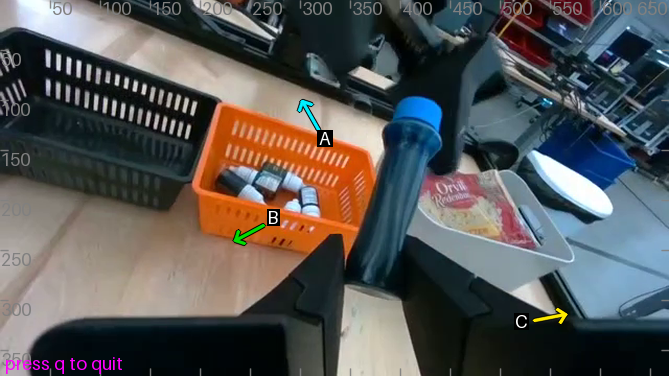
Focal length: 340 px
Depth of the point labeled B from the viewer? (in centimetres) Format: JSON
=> {"result_cm": 26.6}
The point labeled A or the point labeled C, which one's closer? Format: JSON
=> {"result": "point labeled C"}
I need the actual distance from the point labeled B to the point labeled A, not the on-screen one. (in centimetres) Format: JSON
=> {"result_cm": 26.4}
